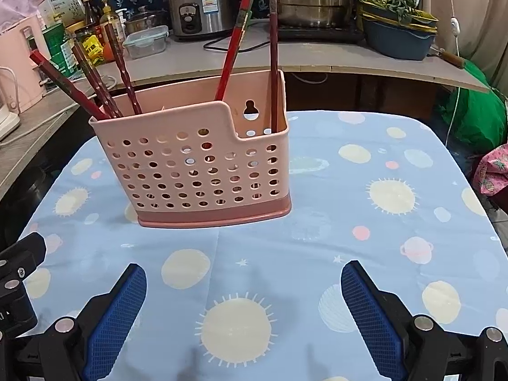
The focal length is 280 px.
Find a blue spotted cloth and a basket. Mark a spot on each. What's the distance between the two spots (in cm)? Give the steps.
Blue spotted cloth: pixel (243, 367), depth ≈ 19.9 cm
Basket: pixel (193, 162), depth ≈ 25.8 cm
Offset across the image ≈ 17.9 cm
Depth offset = 25.8 - 19.9 = 5.9 cm
Total distance = √(offset across the image² + depth offset²) = √(17.9² + 5.9²) = 18.8 cm
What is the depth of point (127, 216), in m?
0.339
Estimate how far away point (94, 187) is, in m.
0.392
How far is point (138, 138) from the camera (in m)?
0.236
